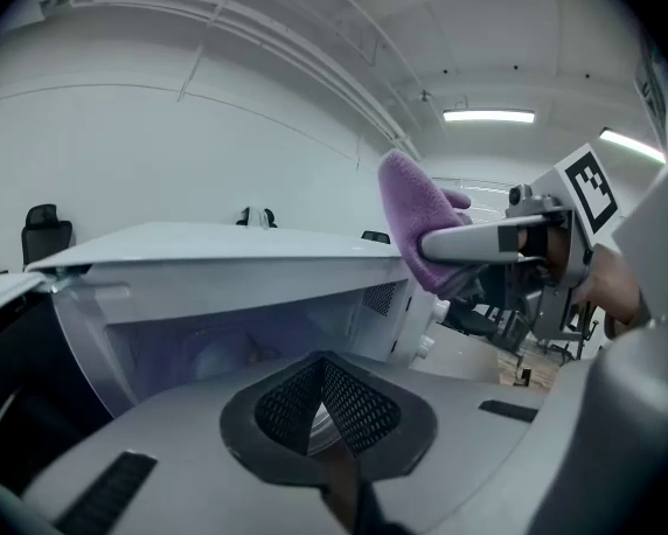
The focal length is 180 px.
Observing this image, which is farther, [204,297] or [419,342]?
[419,342]

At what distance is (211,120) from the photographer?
43.48 inches

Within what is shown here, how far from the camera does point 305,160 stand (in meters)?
1.945

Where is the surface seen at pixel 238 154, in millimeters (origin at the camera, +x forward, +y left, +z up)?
(1390, 901, 1095)

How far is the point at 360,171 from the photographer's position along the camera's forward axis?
272.1 centimetres

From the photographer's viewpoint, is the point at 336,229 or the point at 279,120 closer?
the point at 279,120

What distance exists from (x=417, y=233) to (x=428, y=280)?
0.043m

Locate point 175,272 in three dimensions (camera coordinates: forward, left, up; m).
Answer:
(0.064, 0.072, -0.003)

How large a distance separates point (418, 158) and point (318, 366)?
13.518 feet

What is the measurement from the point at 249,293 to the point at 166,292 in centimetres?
4.0

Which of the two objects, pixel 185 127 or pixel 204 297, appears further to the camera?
pixel 185 127

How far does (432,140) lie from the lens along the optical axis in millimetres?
2893

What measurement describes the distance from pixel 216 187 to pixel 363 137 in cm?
253.4

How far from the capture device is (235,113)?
1.226 metres

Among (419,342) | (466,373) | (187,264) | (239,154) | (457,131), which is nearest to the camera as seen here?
(187,264)

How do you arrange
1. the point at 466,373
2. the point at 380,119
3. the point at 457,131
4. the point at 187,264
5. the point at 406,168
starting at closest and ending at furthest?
the point at 187,264
the point at 406,168
the point at 466,373
the point at 380,119
the point at 457,131

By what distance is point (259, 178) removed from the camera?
161.0 centimetres

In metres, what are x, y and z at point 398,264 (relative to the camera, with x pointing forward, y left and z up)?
(0.194, -0.073, 0.003)

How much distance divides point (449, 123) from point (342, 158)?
2.419 meters

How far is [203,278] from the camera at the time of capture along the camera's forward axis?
0.068 meters

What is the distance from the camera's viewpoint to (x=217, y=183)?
1.333 metres

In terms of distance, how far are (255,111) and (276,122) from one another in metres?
0.260

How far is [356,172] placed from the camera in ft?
8.752
